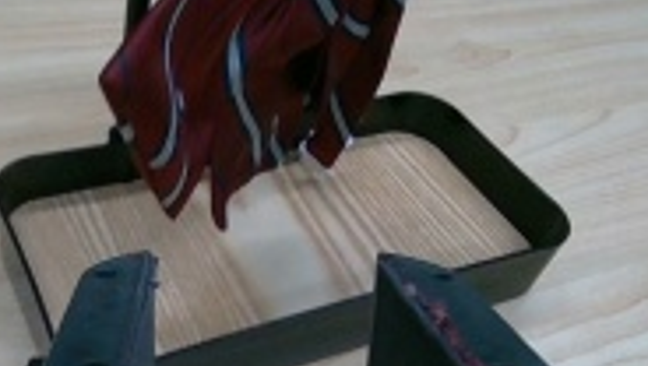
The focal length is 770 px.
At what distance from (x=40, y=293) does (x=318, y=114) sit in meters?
0.111

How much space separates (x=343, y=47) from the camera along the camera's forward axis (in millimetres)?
244

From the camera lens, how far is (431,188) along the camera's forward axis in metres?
0.336

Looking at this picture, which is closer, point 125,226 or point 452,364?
point 452,364

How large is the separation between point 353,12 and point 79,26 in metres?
0.206

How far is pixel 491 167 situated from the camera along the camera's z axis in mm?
335

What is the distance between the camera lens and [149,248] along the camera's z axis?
26.9 cm

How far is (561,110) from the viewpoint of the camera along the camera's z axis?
16.85 inches

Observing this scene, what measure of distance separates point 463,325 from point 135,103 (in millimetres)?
86

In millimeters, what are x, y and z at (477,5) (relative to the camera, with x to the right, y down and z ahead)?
(90, -106, 504)

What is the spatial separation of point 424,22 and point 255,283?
24.9 centimetres

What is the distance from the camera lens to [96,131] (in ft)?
1.078

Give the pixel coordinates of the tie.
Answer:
(262, 26)

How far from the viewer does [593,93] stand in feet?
1.479

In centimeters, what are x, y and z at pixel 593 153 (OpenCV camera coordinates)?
(12.9, -1.3, 40.5)

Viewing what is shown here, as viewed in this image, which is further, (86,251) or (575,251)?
(575,251)

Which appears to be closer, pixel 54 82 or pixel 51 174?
pixel 51 174

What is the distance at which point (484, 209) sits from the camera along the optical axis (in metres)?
0.334
